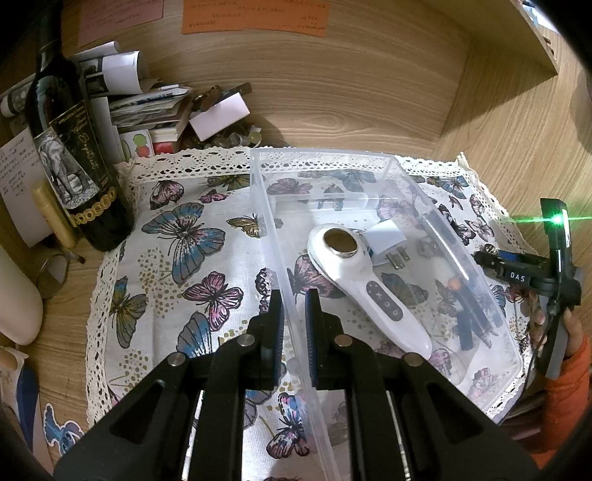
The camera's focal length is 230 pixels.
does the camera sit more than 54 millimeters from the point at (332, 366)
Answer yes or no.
Yes.
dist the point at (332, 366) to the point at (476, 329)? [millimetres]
Best guess: 221 millimeters.
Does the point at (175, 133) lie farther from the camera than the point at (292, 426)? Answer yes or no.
Yes.
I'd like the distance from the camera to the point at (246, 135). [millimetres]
Looks like 282 millimeters.
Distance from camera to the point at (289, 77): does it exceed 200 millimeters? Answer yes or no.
Yes.
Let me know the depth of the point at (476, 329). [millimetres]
Its depth is about 176 millimeters.
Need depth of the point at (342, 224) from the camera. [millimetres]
It's about 256 millimeters away.
